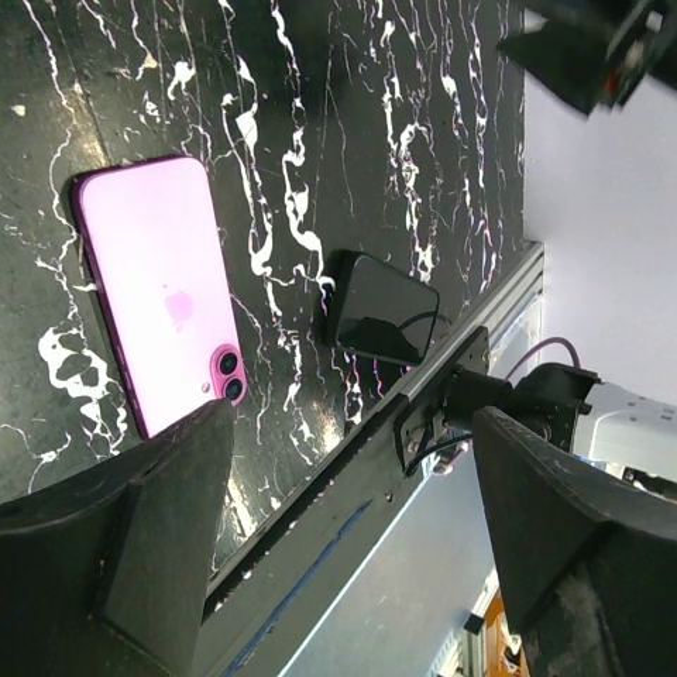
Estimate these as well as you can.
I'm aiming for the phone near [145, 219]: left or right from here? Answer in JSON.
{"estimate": "left"}

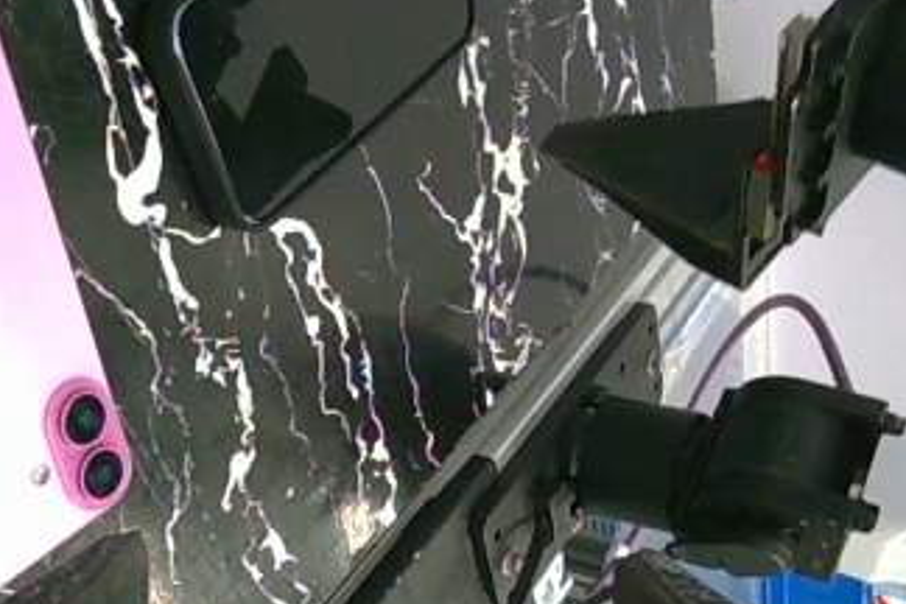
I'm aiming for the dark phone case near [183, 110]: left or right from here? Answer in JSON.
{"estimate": "left"}

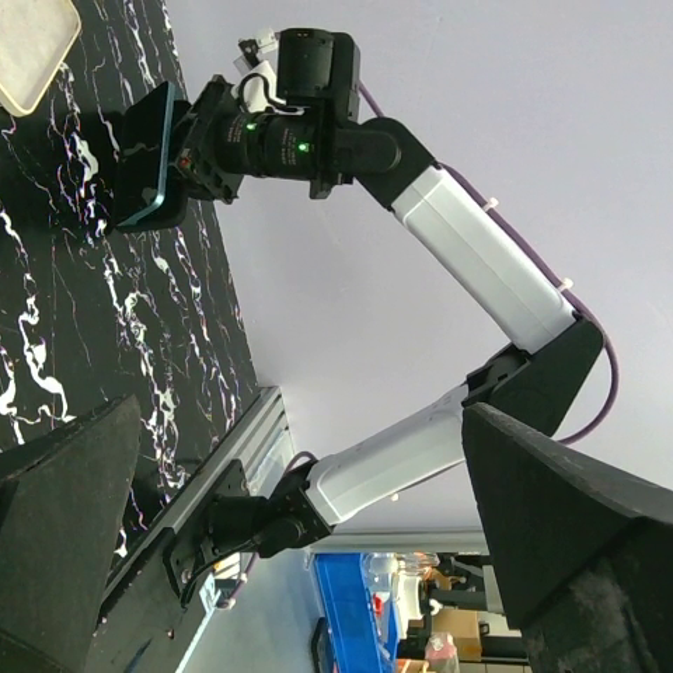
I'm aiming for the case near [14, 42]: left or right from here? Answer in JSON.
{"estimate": "left"}

